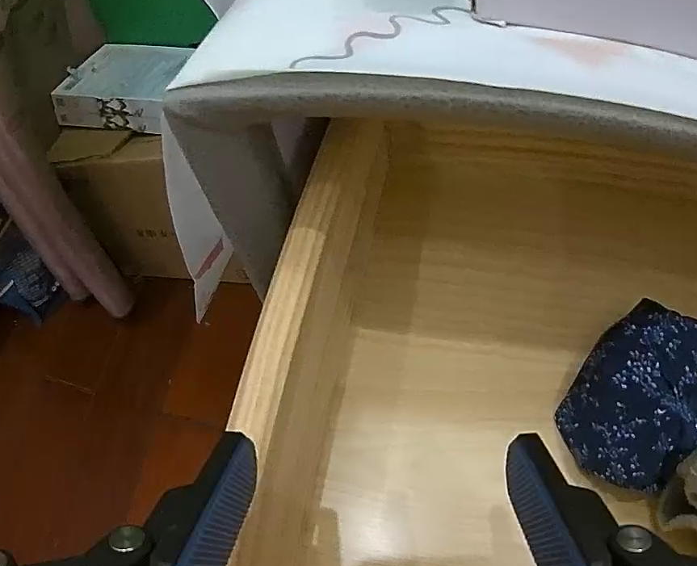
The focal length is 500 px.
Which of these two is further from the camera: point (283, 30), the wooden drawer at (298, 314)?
The wooden drawer at (298, 314)
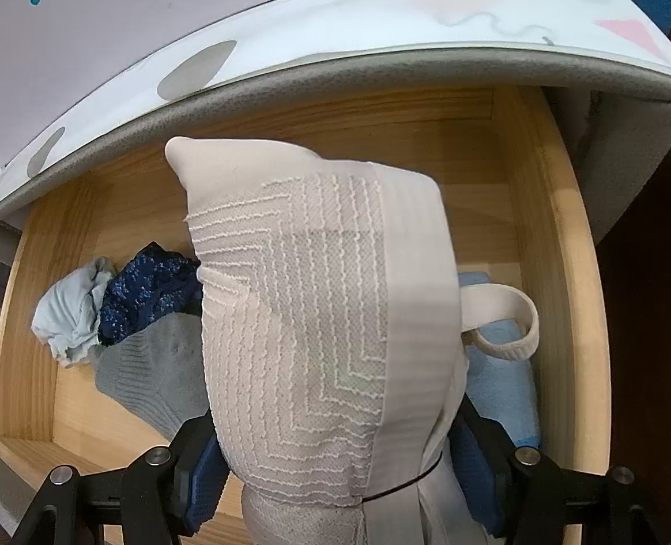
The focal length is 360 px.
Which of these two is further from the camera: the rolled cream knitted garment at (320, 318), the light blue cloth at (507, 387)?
The light blue cloth
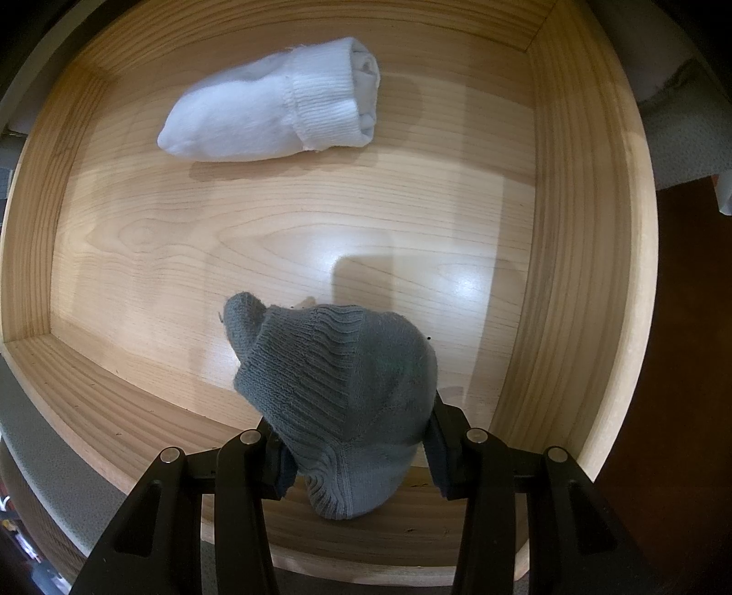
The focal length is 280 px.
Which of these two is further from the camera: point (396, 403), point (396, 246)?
Point (396, 246)
